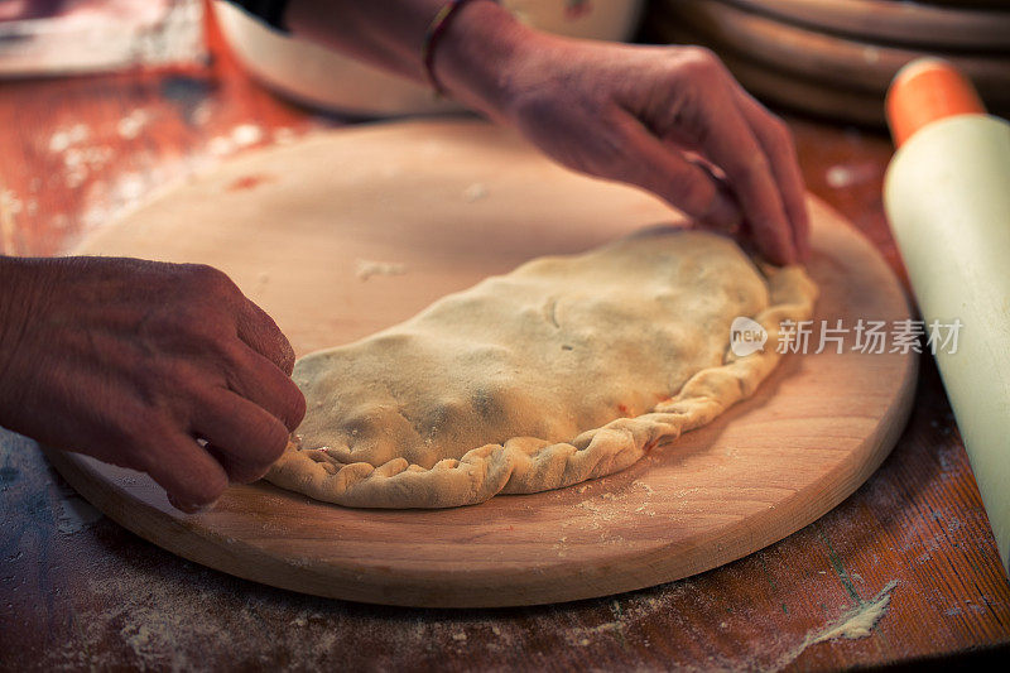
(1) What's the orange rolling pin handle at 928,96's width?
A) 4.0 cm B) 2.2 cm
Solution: A
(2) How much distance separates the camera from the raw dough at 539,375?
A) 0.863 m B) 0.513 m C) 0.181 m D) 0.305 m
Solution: B
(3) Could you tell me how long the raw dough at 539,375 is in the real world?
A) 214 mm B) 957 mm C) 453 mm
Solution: A
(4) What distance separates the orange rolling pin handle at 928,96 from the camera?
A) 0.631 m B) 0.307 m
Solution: A
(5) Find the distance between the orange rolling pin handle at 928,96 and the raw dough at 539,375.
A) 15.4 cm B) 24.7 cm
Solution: B
